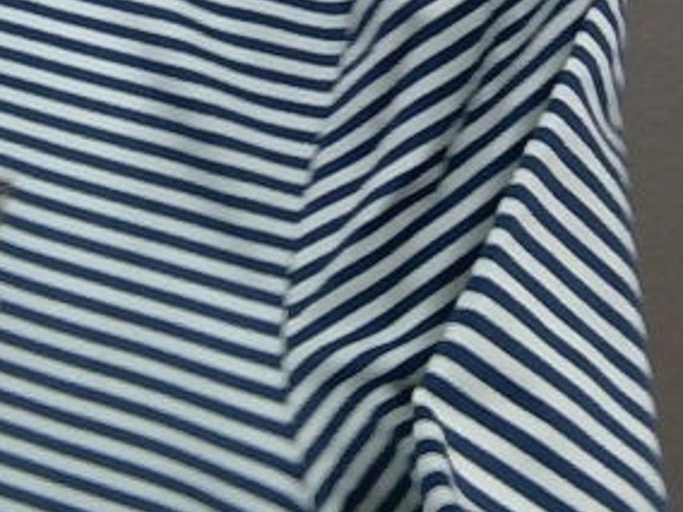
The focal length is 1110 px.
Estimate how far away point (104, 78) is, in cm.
25.2
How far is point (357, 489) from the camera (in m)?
0.220
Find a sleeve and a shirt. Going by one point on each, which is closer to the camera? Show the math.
Sleeve: at (465, 330), depth ≈ 19.4 cm
Shirt: at (111, 282), depth ≈ 24.1 cm
Compare the depths: 19.4 < 24.1
Closer: sleeve
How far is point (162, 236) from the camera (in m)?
0.242
